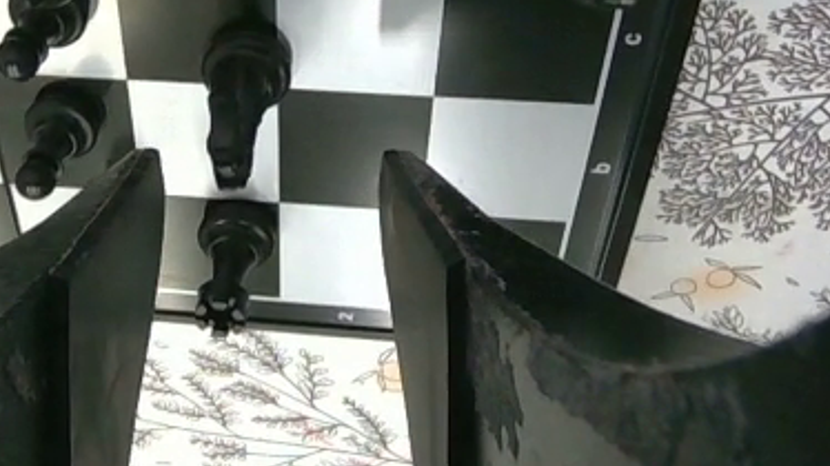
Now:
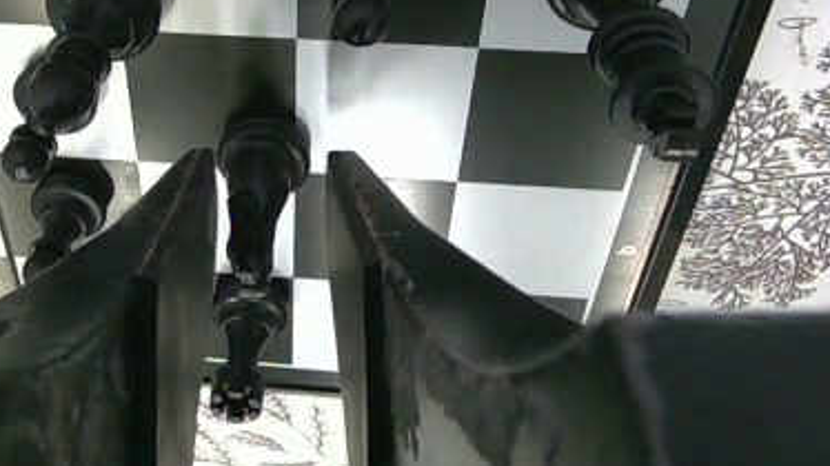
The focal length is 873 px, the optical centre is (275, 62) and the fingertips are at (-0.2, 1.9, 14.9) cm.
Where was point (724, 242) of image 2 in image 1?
[701, 173]
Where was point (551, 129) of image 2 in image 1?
[521, 40]
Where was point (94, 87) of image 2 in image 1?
out of view
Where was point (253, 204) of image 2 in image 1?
[236, 109]
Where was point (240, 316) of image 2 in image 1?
[227, 237]
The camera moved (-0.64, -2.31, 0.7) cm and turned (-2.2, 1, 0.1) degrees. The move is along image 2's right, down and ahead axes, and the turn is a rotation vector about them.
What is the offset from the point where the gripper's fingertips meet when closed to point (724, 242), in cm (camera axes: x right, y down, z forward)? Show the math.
Match in image 1: (701, 173)
Lens distortion: small
Corrected for the turn = (701, 173) rotated by (2.2, -1, -0.1) degrees = (681, 138)
Disparity in y = 138 - 242 = -104 px
Pixels from centre = 138 - 62 = 76 px
Depth = (focal length * move down - pixels from centre * move ahead) / disparity = (873 * (-2.31) - 76 * 0.7) / (-104) = (-2016.63 - 53.2) / (-104) = -2069.83 / (-104) = 19.9 cm
Right of the camera ~ 10.4 cm
Down from the camera ~ 4.2 cm
From the fingertips = (right, down, depth) - fingertips = (10.4, 4.2, 19.9) - (-0.2, 1.9, 14.9) = (10.6, 2.3, 5.0) cm
Between the fingers? no
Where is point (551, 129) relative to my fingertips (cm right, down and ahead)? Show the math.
Match in image 1: (521, 40)
Lens distortion: small
Corrected for the turn = (521, 40) rotated by (2.2, -1, -0.1) degrees = (505, 6)
Disparity in y = 6 - 129 = -123 px
Pixels from centre = 6 - 62 = -56 px
Depth = (focal length * move down - pixels from centre * move ahead) / disparity = (873 * (-2.31) - (-56) * 0.7) / (-123) = (-2016.63 - (-39.2)) / (-123) = -1977.43 / (-123) = 16.1 cm
Right of the camera = (x - centre x) * depth / focal length = (551 - 275) * 16.1 / 873 = 5.1 cm
Down from the camera = (y - centre y) * depth / focal length = (129 - 62) * 16.1 / 873 = 1.2 cm
From the fingertips = (right, down, depth) - fingertips = (5.1, 1.2, 16.1) - (-0.2, 1.9, 14.9) = (5.3, -0.7, 1.2) cm
Between the fingers? no
